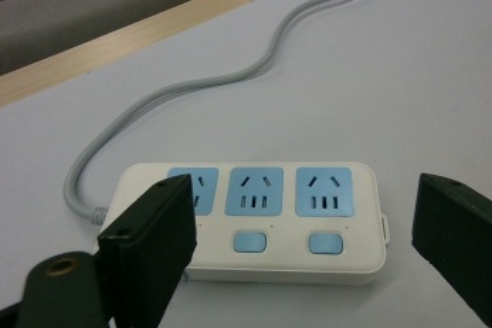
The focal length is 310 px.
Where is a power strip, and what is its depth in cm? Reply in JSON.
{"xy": [264, 219], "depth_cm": 17.8}
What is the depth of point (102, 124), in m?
0.27
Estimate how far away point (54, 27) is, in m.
1.56
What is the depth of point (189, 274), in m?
0.18
